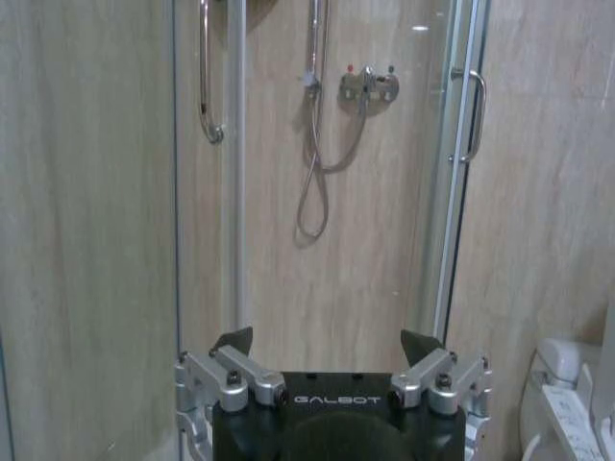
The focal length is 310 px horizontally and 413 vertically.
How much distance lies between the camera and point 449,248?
79.5 cm

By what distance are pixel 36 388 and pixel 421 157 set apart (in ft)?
4.014

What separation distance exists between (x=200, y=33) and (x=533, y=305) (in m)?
1.315

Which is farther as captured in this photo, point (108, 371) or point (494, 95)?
point (494, 95)

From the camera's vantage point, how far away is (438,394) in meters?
0.136

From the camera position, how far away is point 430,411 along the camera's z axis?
5.37 inches

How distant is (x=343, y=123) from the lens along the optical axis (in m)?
1.240

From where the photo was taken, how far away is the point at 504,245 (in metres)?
1.183

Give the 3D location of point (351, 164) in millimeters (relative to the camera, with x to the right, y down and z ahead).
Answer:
(155, -209, 1253)

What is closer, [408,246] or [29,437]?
[29,437]

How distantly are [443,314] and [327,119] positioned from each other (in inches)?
28.12

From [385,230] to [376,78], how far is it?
0.437m

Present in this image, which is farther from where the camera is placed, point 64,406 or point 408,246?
point 408,246

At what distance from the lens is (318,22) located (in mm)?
1209

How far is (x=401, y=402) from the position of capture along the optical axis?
13.8cm

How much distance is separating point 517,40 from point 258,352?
54.11 inches

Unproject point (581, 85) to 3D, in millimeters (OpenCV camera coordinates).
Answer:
(932, -385, 1081)

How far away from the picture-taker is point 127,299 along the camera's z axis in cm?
68.4

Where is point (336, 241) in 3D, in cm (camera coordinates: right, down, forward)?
(10.1, 2.2, 130.0)

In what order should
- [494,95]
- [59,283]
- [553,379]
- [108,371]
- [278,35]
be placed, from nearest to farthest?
[59,283] < [108,371] < [553,379] < [494,95] < [278,35]

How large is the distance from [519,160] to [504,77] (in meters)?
0.233

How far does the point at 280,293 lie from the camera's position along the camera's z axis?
137.5 cm

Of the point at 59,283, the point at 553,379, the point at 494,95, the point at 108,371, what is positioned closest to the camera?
the point at 59,283
